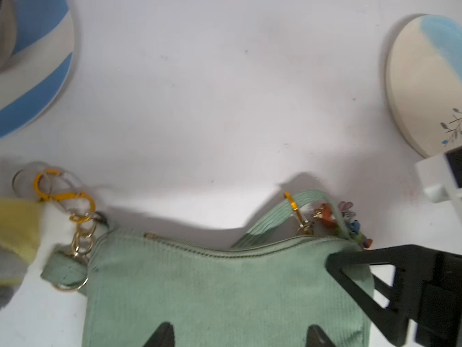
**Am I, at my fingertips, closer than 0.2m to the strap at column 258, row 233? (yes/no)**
yes

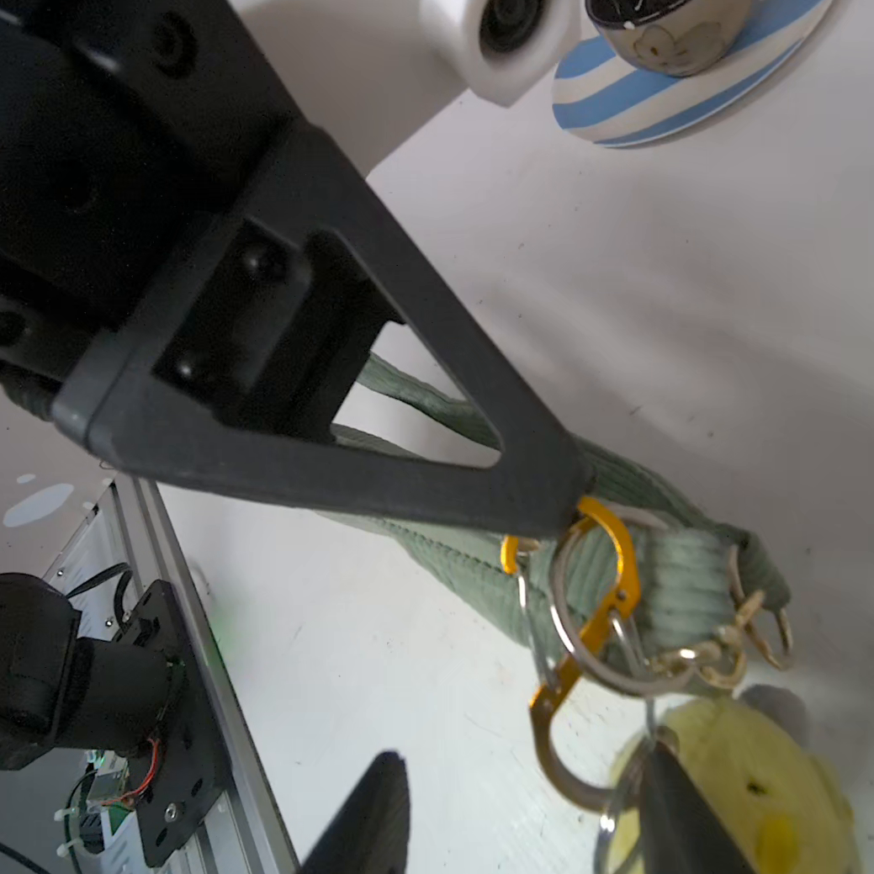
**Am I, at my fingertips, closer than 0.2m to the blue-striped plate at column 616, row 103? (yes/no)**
no

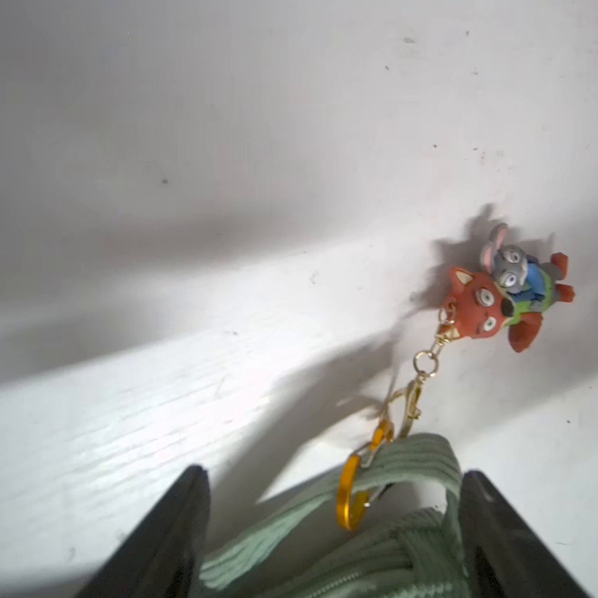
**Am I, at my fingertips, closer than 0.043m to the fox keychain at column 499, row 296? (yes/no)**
no

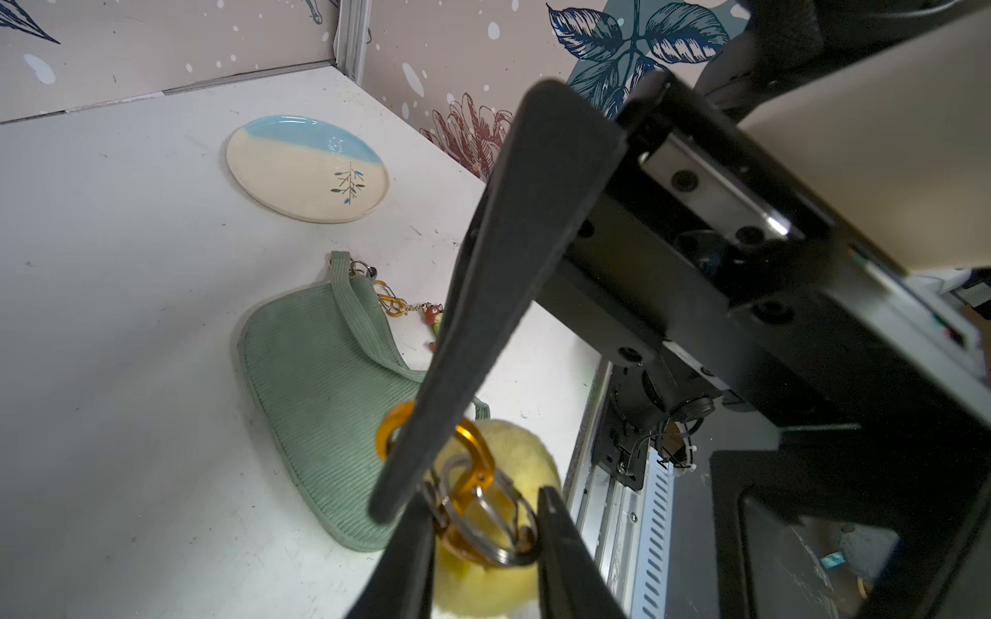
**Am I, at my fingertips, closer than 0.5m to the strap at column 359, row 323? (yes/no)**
yes

